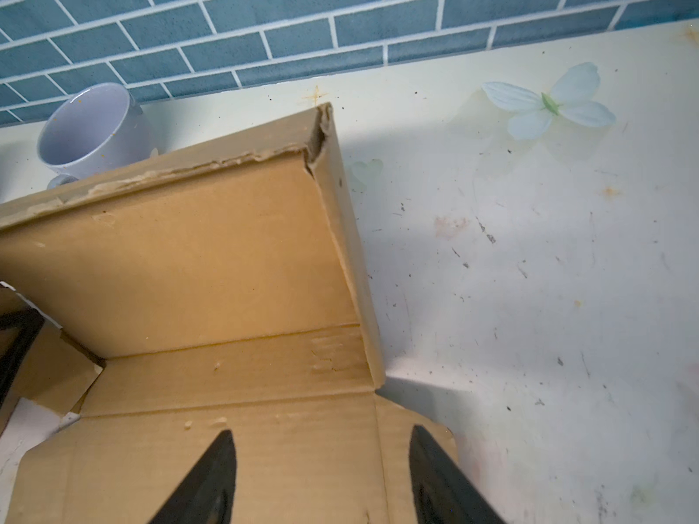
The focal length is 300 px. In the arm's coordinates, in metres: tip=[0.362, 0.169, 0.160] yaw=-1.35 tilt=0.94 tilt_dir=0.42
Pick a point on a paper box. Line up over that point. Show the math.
Paper box: at (190, 260)
Spot straight below the gripper: (362, 433)
Gap right in the picture ≈ -0.099 m
Gap up in the picture ≈ 0.098 m
Picture right, in the arm's axes = (cos(yaw), sin(yaw)) = (cos(-1.35), sin(-1.35)) = (0.219, -0.976)
Picture up, in the arm's axes = (-sin(yaw), cos(yaw)) = (0.976, 0.219)
Move = gap right · picture right + gap up · picture up = -0.099 · (0.219, -0.976) + 0.098 · (0.976, 0.219) = (0.074, 0.118) m
New position = tip + move = (0.362, 0.169) + (0.074, 0.118) = (0.436, 0.287) m
Length of the move = √(0.074² + 0.118²) = 0.139 m
Lined up to begin with (within 0.02 m)? 0.139 ≥ 0.02, so no
